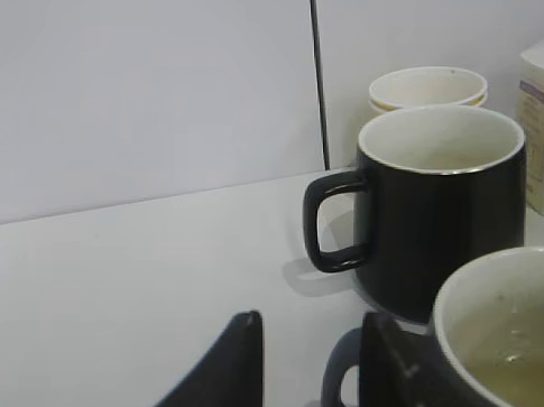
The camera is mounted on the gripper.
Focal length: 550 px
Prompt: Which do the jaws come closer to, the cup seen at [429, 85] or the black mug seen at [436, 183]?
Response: black mug

